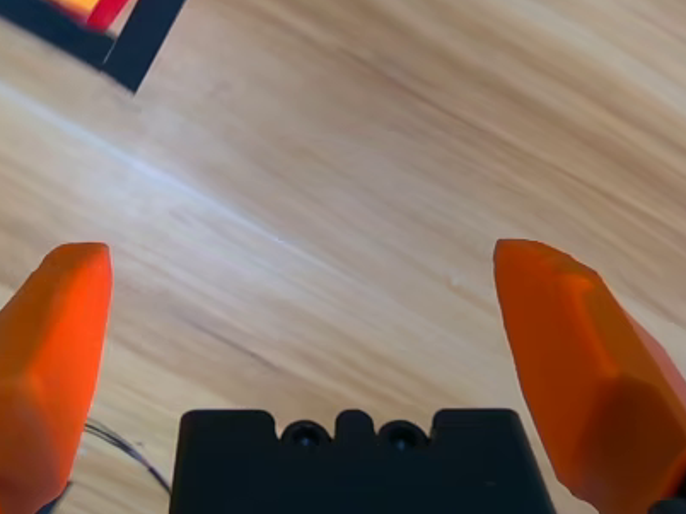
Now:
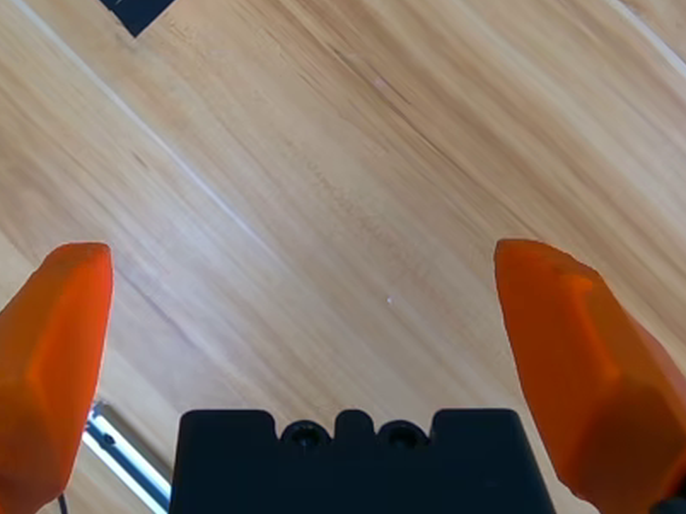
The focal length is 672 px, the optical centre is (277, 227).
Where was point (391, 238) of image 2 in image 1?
[443, 223]
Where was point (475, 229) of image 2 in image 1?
[524, 194]
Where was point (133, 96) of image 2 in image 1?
[152, 154]
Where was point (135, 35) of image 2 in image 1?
[134, 90]
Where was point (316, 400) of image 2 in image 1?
[406, 386]
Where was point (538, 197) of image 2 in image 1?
[579, 145]
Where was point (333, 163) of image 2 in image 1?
[369, 166]
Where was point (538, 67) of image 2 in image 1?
[556, 10]
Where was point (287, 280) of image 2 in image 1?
[353, 289]
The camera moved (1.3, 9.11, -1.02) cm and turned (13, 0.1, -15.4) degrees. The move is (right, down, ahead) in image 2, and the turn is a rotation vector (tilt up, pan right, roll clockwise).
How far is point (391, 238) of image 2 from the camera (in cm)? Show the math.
In image 1: (443, 223)
Lens distortion: small
Without the rotation = (443, 223) rotated by (-13, -0.1, 15.4) degrees = (421, 422)
Shift in y = 422 − 238 = 184 px
Pixels from centre = 422 − 227 = 195 px
Depth = (focal length × move down − pixels from centre × move ahead) ÷ shift = (672 × 9.11 − 195 × (-1.02)) ÷ 184 = (6121.92 − (-198.9)) ÷ 184 = 6320.82 ÷ 184 = 34.4 cm
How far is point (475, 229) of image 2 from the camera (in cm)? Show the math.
In image 1: (524, 194)
Lens distortion: small
Without the rotation = (524, 194) rotated by (-13, -0.1, 15.4) degrees = (508, 415)
Shift in y = 415 − 229 = 186 px
Pixels from centre = 415 − 227 = 188 px
Depth = (focal length × move down − pixels from centre × move ahead) ÷ shift = (672 × 9.11 − 188 × (-1.02)) ÷ 186 = (6121.92 − (-191.76)) ÷ 186 = 6313.68 ÷ 186 = 33.9 cm
